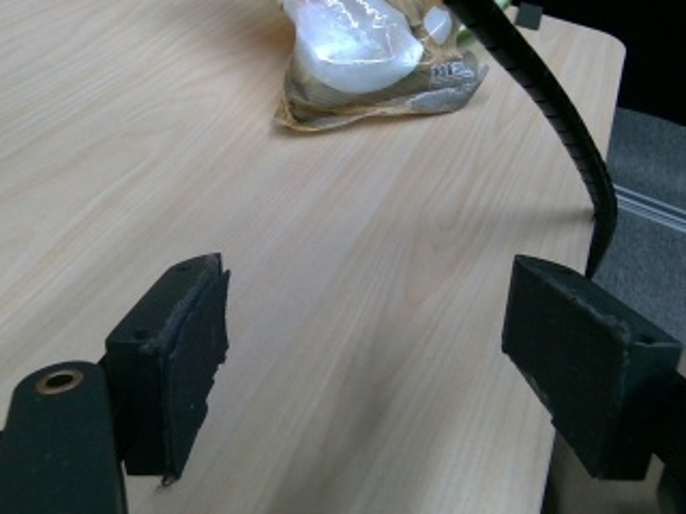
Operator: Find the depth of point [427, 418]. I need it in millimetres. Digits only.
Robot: 178
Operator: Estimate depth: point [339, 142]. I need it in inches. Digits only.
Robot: 10.8
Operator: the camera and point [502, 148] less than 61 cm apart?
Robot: yes
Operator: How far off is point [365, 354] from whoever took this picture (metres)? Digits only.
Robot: 0.191
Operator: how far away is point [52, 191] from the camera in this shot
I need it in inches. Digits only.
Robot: 8.9
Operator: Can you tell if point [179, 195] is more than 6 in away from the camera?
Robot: yes
